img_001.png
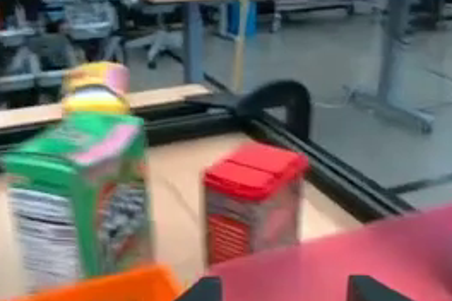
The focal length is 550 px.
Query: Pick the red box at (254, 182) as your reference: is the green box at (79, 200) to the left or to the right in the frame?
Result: left
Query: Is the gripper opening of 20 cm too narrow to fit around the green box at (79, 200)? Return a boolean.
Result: False
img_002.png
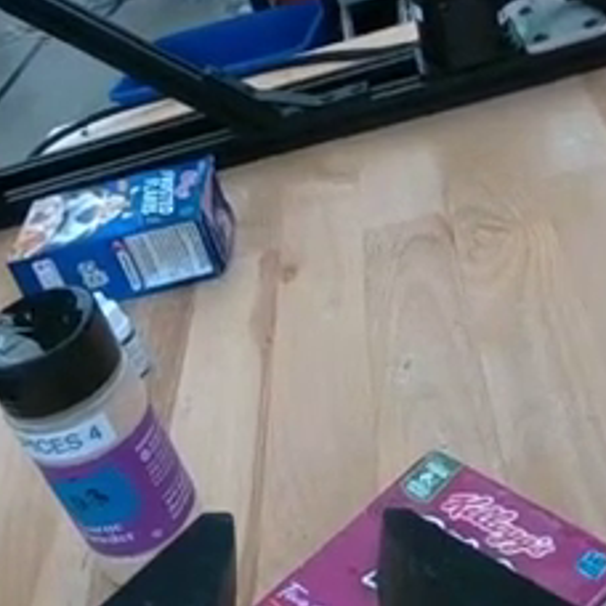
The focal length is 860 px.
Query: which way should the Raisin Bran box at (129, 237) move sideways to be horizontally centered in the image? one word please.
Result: right
